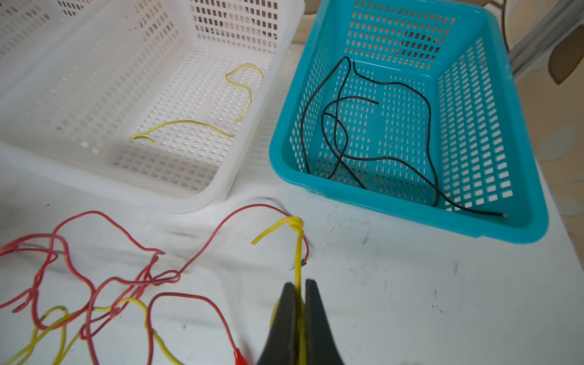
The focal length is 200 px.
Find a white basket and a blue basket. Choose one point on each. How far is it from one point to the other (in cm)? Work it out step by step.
White basket: pixel (110, 67), depth ≈ 29.1 cm
Blue basket: pixel (432, 46), depth ≈ 36.4 cm
Difference across the image ≈ 51.2 cm
Depth difference = 36.4 − 29.1 = 7.3 cm
Straight-line distance = √(difference across the image² + depth difference²) = √(51.2² + 7.3²) = 51.7 cm
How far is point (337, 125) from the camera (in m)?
0.344
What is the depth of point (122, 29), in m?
0.297
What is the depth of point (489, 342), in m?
0.231
